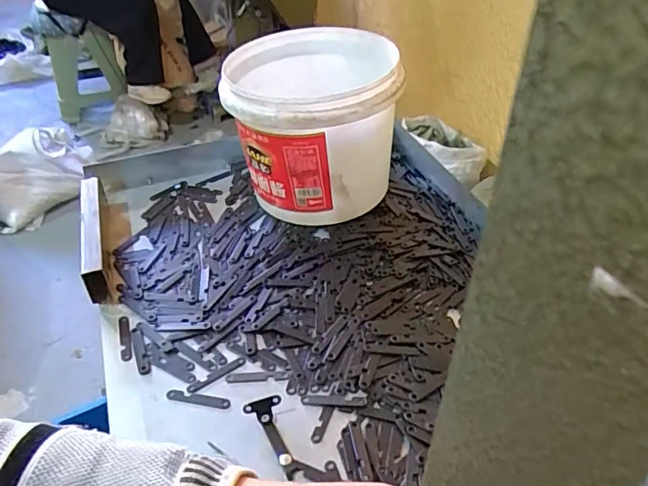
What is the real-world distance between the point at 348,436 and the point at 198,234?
11.31 inches

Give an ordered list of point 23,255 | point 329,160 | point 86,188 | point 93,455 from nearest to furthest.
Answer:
point 93,455, point 329,160, point 86,188, point 23,255

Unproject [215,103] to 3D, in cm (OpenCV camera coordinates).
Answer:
(-48.2, -62.0, 231.1)

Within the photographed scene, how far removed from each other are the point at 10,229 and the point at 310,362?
178.2 cm

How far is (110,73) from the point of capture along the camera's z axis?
248.9 cm

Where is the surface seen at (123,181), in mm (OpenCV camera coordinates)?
(-250, -77, 650)

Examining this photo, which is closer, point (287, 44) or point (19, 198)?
point (287, 44)

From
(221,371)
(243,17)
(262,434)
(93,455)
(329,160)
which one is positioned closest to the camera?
(93,455)

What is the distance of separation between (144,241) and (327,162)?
0.219 meters

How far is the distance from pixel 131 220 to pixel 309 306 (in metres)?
0.252

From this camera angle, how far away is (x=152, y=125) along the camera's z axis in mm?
2280

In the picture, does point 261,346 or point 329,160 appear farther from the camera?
point 329,160

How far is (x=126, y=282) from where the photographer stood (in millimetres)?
520

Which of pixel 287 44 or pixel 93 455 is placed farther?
pixel 287 44

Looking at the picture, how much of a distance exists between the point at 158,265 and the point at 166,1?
2.127 metres

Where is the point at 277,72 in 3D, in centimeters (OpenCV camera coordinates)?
(-5.5, -20.3, 62.2)

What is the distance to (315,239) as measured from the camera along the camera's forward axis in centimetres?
56.0

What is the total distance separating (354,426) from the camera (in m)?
0.394

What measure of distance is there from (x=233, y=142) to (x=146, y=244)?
0.626 ft

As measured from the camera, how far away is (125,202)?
24.62 inches

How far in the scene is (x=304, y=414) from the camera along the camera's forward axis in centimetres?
40.4

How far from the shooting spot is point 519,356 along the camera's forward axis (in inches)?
2.78

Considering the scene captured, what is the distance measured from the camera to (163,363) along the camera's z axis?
1.452ft
